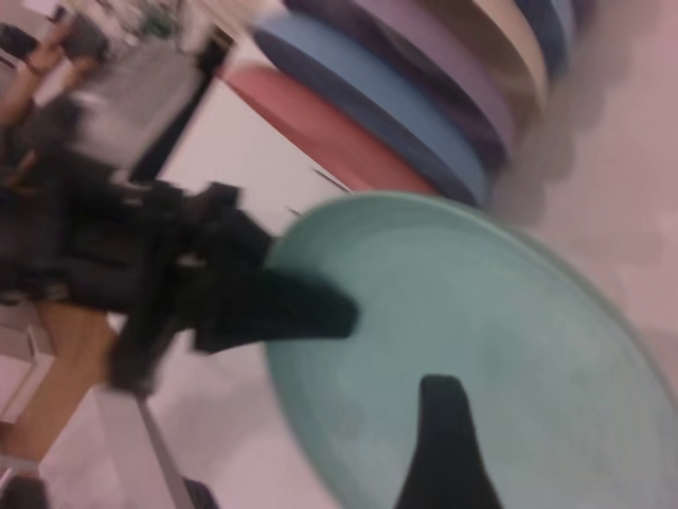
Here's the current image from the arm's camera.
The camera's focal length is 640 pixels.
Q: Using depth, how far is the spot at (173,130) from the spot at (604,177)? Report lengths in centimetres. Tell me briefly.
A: That's roughly 134.9 cm.
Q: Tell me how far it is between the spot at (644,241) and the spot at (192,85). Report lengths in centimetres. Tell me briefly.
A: 141.3 cm
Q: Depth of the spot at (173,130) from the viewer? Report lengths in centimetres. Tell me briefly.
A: Somewhere near 161.6 cm.
